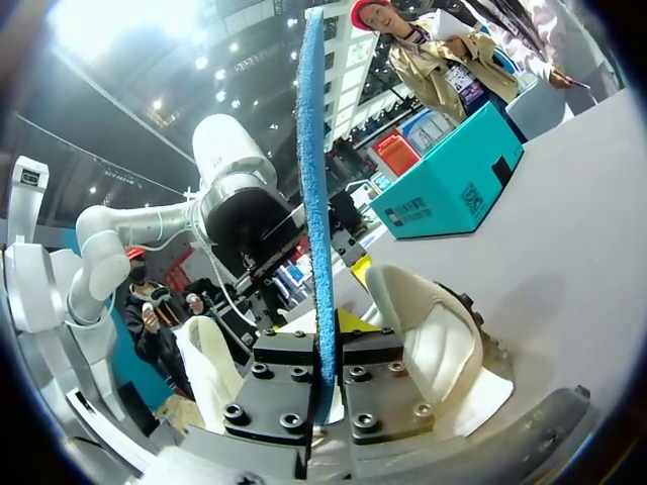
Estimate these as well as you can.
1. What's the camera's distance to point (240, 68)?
402.4 cm
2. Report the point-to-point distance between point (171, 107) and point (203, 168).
611.6 cm
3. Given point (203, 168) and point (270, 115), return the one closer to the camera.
Point (203, 168)
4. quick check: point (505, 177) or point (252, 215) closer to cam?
Point (252, 215)
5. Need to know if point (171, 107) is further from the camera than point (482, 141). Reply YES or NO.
YES
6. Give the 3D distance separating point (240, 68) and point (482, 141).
614.0 cm
